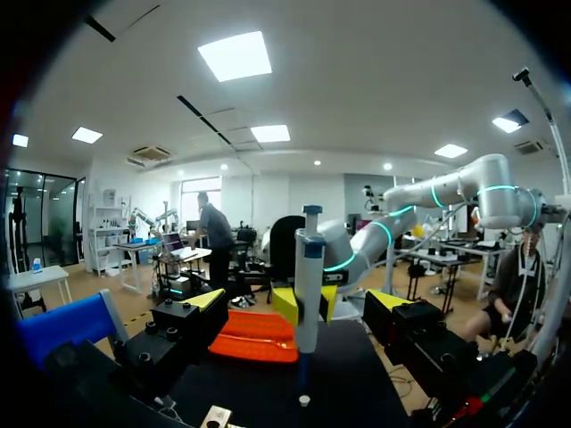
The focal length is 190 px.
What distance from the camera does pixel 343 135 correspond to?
9.900ft

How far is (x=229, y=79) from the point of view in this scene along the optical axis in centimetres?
150.4

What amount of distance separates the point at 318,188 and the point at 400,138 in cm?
280.7

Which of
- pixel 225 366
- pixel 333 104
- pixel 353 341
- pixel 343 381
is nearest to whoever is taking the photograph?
pixel 343 381

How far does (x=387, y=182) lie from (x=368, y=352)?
5.777m

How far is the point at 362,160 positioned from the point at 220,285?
12.646ft

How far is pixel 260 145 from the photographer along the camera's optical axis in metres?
3.528

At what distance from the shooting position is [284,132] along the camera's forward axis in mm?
2909

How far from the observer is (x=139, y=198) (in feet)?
12.632

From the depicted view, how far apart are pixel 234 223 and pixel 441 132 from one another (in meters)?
5.416

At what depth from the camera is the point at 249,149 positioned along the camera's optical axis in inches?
145.47

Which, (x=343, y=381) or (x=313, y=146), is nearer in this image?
(x=343, y=381)

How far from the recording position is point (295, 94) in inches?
75.09

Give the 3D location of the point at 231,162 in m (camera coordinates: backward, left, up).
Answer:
(-4.176, 1.499, 1.438)

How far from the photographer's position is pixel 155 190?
14.908ft

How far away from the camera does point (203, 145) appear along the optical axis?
10.610 feet

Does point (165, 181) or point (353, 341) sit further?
point (165, 181)

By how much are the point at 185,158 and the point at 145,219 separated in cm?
229.2

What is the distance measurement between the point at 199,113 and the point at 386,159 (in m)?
3.807

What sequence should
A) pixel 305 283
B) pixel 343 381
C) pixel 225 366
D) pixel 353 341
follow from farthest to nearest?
pixel 353 341
pixel 225 366
pixel 343 381
pixel 305 283

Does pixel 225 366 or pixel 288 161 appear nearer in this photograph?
pixel 225 366

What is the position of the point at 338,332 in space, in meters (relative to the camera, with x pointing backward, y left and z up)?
(-0.576, -0.155, -0.384)

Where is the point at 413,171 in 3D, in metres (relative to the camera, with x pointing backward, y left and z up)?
(-4.467, -3.364, 1.459)
